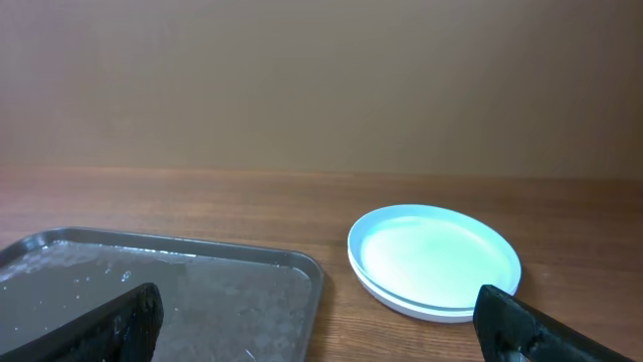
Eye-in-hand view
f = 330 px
### Could you estimate how far the spot at column 625, row 253 is from the camera? A rough figure will do. Use a full sentence.
The spot at column 625, row 253 lies at roughly 39 cm from the camera.

### what depth is the spot at column 153, row 134 at
A rough figure will do. Use a full sentence.
From the lens, the spot at column 153, row 134 is about 64 cm away.

### Depth-wise, which is further back, the spot at column 496, row 239 or the spot at column 285, row 114? Use a full sentence.
As for the spot at column 496, row 239 and the spot at column 285, row 114, the farther away is the spot at column 285, row 114.

### From the camera's point of view, how much farther is the spot at column 528, row 113 than the spot at column 189, row 284? A rough figure will do. Use a full sentence.
From the camera, the spot at column 528, row 113 is more distant than the spot at column 189, row 284 by 18 cm.

### How far away from the viewer does the spot at column 408, row 223 sit? A rough figure will do. Use a full sentence.
Relative to the camera, the spot at column 408, row 223 sits at a depth of 44 cm.

